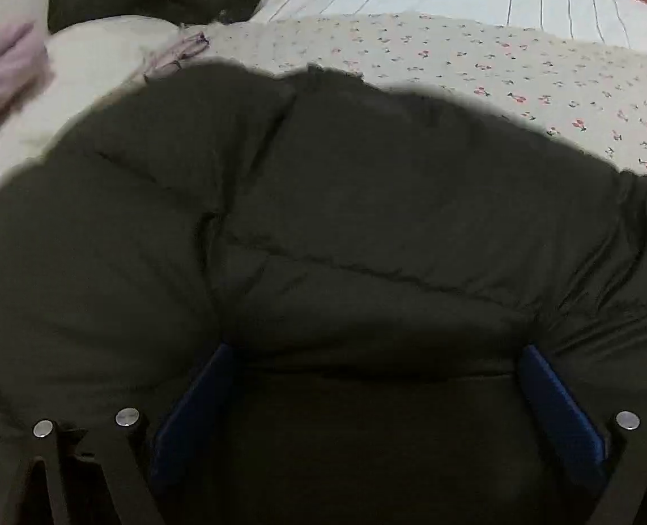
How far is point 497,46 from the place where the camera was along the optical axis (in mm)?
340

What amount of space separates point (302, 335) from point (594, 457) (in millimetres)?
91

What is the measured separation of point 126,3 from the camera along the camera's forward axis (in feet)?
1.461

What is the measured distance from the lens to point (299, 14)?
1.575ft

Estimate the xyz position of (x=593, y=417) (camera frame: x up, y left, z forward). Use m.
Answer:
(-0.039, -0.063, 0.059)

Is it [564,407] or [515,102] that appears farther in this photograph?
[515,102]

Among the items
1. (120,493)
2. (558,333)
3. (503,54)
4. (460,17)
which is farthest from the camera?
(460,17)

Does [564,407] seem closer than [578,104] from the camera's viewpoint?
Yes

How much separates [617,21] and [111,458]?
2.453 ft

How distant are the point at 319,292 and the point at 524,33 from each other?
50.1 centimetres

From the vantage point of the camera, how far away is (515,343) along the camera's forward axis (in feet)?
0.342

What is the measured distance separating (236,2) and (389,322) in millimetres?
662

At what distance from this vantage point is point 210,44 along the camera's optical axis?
474 mm

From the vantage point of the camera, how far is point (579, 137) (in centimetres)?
23.1

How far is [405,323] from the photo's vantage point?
0.107 meters

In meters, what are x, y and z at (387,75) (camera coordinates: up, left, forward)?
(0.199, -0.063, 0.330)

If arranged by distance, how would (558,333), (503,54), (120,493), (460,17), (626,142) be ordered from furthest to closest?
(460,17) → (503,54) → (626,142) → (558,333) → (120,493)

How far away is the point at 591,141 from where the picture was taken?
8.86 inches

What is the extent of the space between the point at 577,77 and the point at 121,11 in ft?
2.505

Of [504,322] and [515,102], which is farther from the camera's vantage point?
[515,102]

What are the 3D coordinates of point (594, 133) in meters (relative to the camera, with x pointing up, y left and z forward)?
(0.117, -0.241, 0.229)

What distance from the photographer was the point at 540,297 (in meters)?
0.104

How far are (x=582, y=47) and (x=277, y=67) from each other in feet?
1.407
